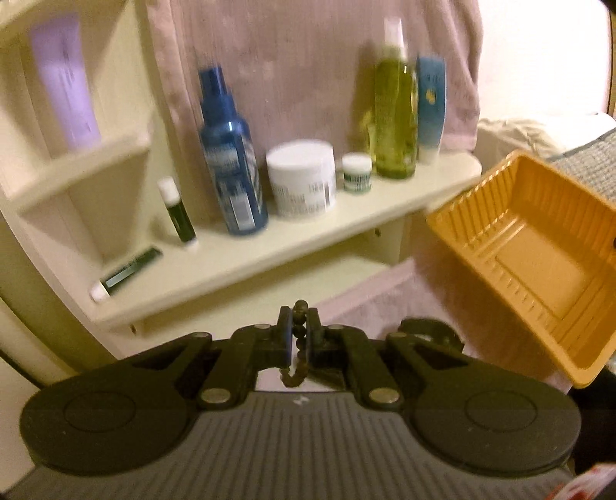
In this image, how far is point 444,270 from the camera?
314 mm

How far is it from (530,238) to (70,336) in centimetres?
63.5

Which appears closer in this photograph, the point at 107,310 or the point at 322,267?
the point at 107,310

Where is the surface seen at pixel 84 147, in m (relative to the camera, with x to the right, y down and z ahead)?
(-0.148, -0.067, 0.147)

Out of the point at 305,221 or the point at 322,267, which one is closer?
the point at 305,221

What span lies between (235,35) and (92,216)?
8.44 inches

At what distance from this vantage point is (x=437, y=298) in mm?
286

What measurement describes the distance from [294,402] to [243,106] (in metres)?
0.234

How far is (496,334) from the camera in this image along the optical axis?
23.7 centimetres

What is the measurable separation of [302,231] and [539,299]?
0.931ft

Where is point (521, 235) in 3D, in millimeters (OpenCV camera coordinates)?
(296, -13, 305)

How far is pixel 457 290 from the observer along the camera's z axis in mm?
289

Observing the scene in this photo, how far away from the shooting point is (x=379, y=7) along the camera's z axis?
8.31 inches

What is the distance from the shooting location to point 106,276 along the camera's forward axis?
0.713 feet

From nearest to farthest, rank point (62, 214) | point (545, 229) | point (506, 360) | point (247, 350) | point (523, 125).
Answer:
point (247, 350), point (62, 214), point (506, 360), point (545, 229), point (523, 125)

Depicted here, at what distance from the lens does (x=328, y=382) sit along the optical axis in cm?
23.1

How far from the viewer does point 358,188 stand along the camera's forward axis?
28.6cm
